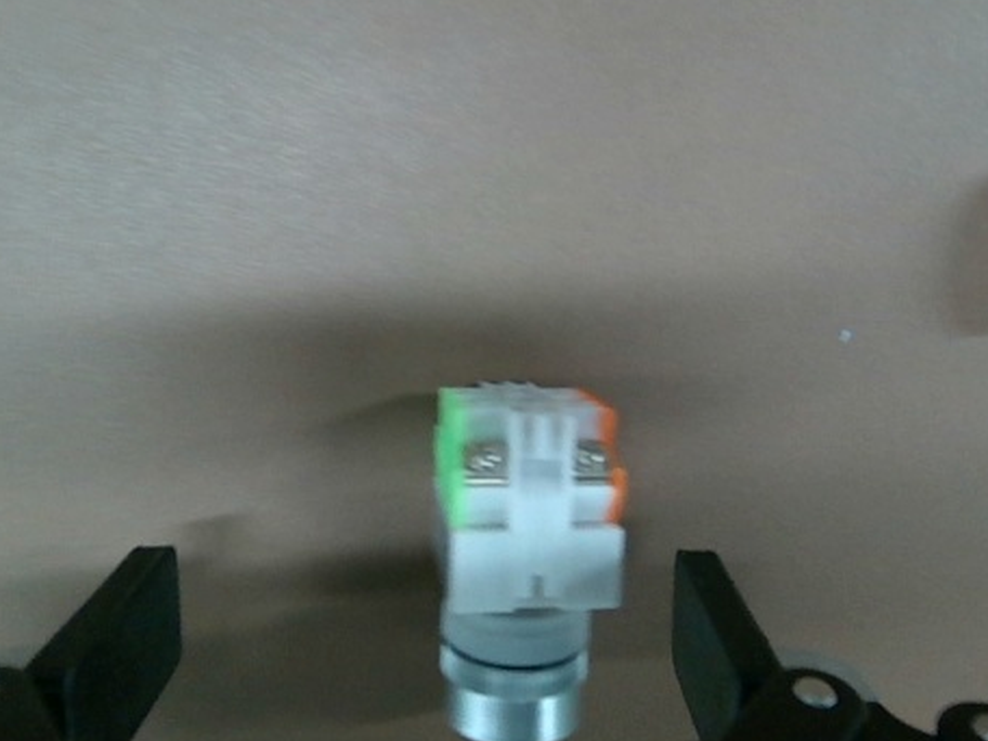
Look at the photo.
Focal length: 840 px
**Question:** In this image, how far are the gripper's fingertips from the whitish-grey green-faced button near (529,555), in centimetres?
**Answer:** Approximately 3.1 centimetres.

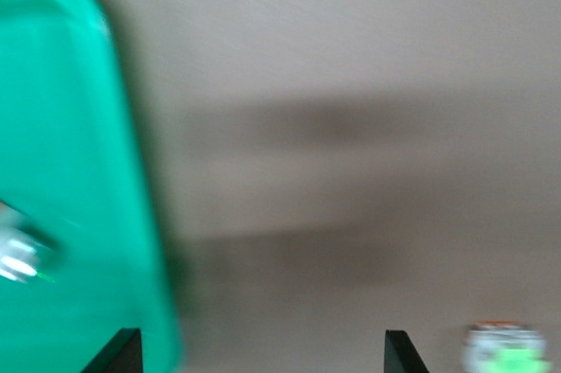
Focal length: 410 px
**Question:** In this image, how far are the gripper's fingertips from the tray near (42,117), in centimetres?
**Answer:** Approximately 19.7 centimetres.

